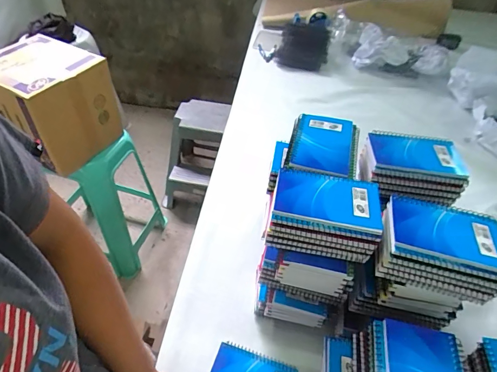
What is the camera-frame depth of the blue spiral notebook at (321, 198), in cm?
44.6
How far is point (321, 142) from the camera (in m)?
0.511
